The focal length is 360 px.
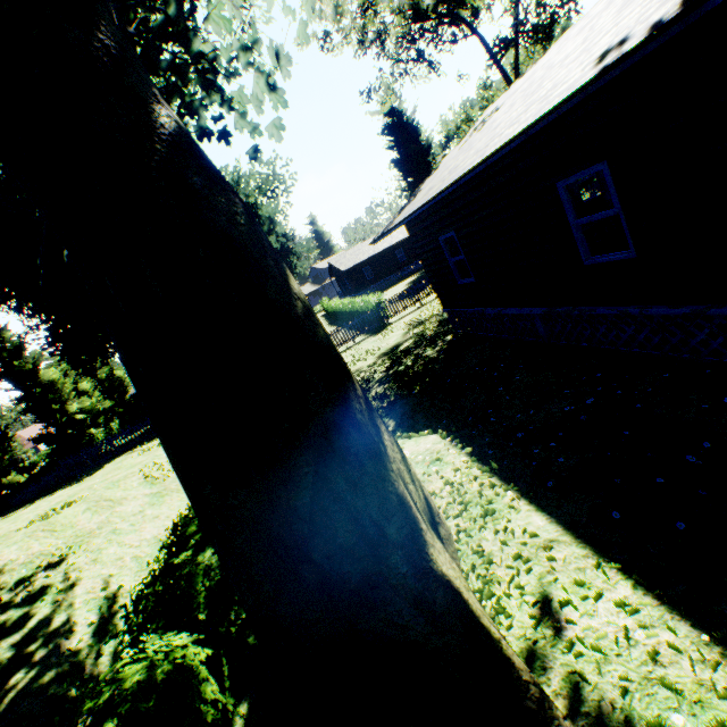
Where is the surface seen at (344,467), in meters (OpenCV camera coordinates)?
(-0.14, 0.76, 2.66)

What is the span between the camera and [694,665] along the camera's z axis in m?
2.51

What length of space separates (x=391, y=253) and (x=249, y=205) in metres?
20.5

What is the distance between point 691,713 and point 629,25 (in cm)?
644

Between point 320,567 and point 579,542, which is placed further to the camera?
point 579,542

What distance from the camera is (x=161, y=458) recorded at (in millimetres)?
12258

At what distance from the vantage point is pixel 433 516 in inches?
149

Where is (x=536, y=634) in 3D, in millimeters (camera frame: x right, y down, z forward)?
(1496, 2339, 3139)

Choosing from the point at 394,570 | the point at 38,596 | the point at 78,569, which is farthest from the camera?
the point at 78,569

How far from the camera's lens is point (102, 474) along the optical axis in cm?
1359

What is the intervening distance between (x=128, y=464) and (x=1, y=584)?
5696mm

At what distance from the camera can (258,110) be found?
31.1 feet

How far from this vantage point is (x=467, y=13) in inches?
901

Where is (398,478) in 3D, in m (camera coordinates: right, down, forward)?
(0.30, 0.99, 3.12)

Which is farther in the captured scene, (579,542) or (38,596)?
(38,596)

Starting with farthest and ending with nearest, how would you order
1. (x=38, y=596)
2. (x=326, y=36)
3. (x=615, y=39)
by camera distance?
(x=326, y=36), (x=38, y=596), (x=615, y=39)

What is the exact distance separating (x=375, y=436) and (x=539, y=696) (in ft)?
6.57

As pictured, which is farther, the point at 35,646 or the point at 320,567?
the point at 35,646

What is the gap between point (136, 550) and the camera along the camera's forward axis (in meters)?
8.40

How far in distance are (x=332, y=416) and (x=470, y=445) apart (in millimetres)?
4032

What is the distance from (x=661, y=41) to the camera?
3279 millimetres

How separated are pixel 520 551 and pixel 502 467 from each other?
152 cm

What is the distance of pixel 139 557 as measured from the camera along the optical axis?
8.22 m
